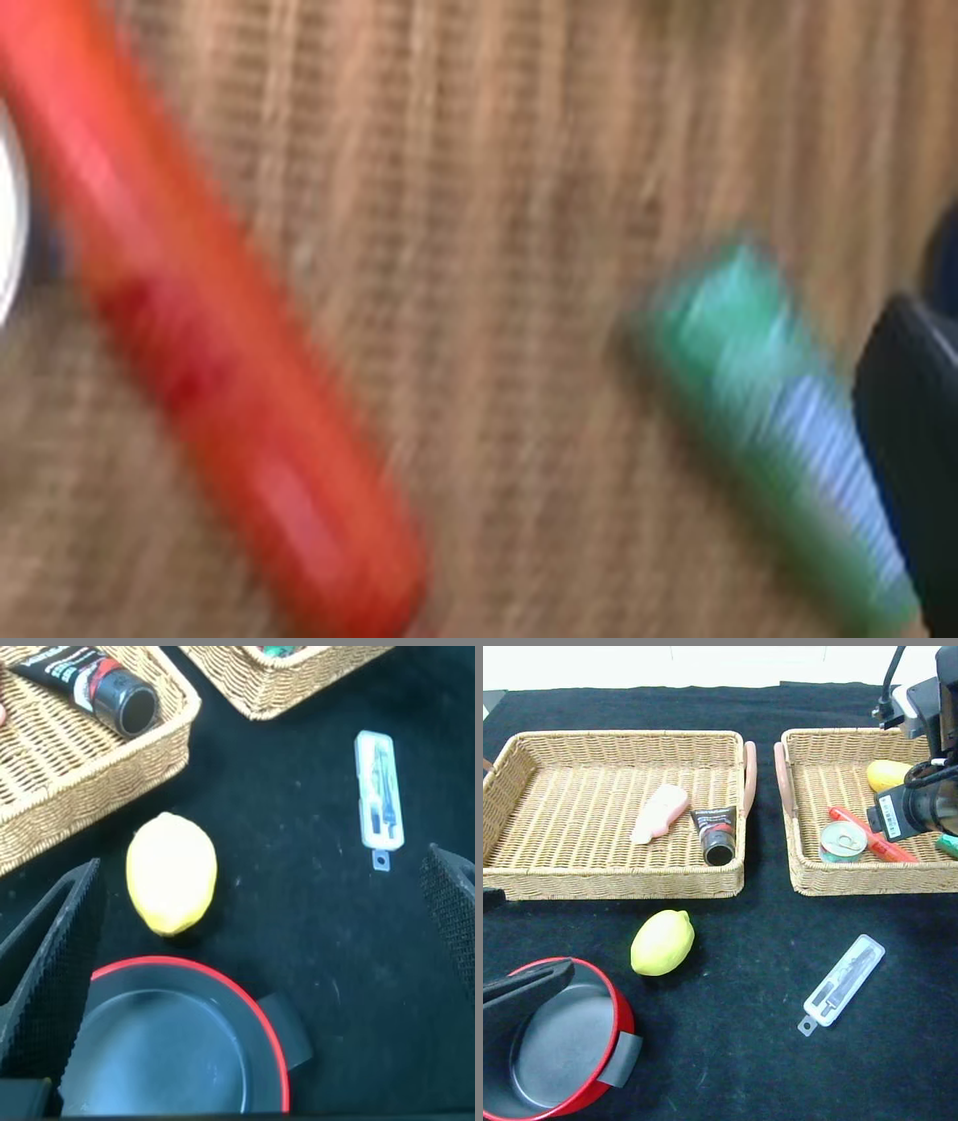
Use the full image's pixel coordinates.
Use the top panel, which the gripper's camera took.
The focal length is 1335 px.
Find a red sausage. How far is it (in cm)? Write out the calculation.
Pixel: (129, 251)
Endpoints: (60, 241), (199, 155)
Span in the image = √((199 - 60)² + (241 - 155)²) = 163 px
Actual span ≈ 2.6 cm
Depth = focal length · actual span / span in the image = 1335 · 2.6 / 163 = 21.3 cm
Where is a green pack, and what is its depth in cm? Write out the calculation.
Pixel: (779, 435)
Endpoints: (684, 272), (897, 636)
Span in the image = √((897 - 684)² + (636 - 272)²) = 422 px
Actual span ≈ 8.5 cm
Depth = focal length · actual span / span in the image = 1335 · 8.5 / 422 = 26.9 cm
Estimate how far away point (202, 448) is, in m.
0.22
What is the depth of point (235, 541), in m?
0.23
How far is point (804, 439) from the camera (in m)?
0.25
